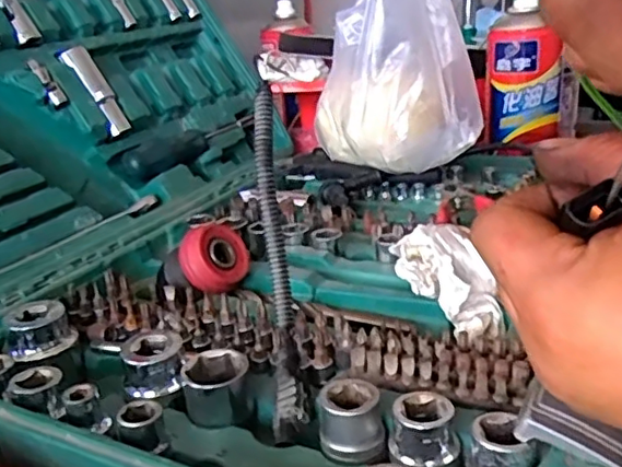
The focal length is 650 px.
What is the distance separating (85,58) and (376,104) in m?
0.243

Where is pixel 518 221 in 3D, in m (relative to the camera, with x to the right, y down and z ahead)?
(0.066, -0.004, 0.211)

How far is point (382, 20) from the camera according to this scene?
1.510 ft

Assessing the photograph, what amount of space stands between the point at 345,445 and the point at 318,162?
366 mm

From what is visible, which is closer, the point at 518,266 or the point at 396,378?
the point at 518,266

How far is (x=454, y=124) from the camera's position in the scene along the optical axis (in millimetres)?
488

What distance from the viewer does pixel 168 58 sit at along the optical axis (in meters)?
0.625

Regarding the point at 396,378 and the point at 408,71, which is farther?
the point at 408,71

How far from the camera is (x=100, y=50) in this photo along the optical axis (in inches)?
21.62

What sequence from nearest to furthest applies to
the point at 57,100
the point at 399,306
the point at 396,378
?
1. the point at 396,378
2. the point at 399,306
3. the point at 57,100

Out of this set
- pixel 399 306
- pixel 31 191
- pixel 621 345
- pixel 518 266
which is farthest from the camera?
pixel 31 191

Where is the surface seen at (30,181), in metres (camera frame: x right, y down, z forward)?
(-0.195, -0.037, 0.441)

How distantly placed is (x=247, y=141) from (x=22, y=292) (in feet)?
1.009

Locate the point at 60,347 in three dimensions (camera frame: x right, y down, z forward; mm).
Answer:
(-137, 62, 344)

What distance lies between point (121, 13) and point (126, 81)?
0.072 meters

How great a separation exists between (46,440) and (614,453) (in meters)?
0.212

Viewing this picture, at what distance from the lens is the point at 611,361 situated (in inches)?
7.17

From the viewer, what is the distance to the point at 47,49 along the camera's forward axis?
0.498 m

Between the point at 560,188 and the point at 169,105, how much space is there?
43.1 centimetres

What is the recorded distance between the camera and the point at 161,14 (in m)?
0.628

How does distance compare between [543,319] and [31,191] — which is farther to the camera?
[31,191]

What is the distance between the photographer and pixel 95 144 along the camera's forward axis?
1.660ft

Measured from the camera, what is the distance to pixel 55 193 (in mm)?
452
